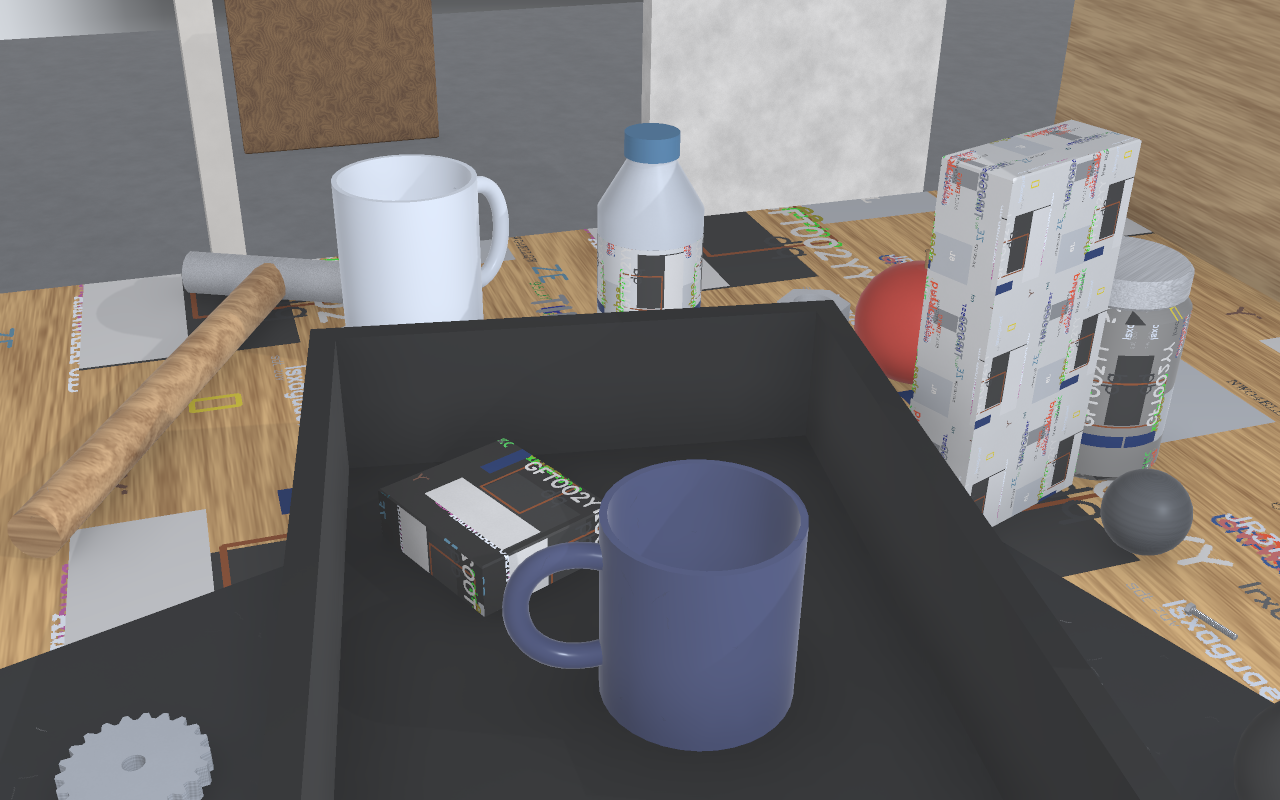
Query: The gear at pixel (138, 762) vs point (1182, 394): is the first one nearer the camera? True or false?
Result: True
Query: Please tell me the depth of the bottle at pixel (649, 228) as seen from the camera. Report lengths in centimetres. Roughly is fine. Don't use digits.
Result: Seventy-one centimetres
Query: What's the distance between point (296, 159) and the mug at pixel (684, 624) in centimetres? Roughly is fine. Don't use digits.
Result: Three hundred fourteen centimetres
